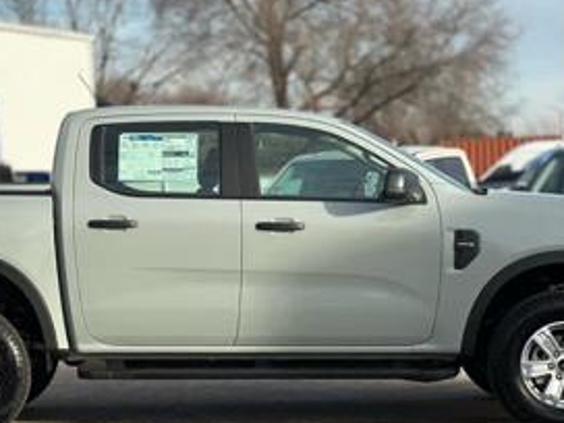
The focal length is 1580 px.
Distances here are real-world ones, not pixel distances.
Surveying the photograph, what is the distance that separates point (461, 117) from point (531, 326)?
6254cm

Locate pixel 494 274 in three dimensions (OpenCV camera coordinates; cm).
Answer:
(121, 36, 902)

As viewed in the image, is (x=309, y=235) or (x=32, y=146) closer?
(x=309, y=235)

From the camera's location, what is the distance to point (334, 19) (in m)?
68.8

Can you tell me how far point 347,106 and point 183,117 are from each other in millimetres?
60798

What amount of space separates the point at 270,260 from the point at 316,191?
0.48 metres

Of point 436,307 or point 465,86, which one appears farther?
point 465,86

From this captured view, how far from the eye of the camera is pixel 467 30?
69.5 metres

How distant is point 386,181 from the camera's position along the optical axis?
29.4 feet

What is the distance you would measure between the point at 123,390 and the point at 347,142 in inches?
120

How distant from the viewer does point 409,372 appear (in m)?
9.04

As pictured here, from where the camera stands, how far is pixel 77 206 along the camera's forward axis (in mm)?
8955

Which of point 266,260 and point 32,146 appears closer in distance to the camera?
point 266,260

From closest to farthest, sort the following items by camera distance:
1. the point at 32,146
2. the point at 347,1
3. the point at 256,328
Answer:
the point at 256,328 < the point at 32,146 < the point at 347,1

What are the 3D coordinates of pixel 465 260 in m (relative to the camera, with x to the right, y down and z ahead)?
(1.04, 0.28, 9.02)

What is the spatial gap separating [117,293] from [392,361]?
163 cm

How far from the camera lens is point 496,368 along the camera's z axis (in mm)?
8970

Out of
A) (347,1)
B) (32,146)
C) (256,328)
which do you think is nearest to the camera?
(256,328)

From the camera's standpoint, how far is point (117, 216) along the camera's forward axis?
8.93m

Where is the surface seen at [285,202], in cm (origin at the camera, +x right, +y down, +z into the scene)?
(2, -5, 900)

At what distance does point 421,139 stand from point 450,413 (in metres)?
62.5

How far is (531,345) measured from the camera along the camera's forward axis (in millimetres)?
9009

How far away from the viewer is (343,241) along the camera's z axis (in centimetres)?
902
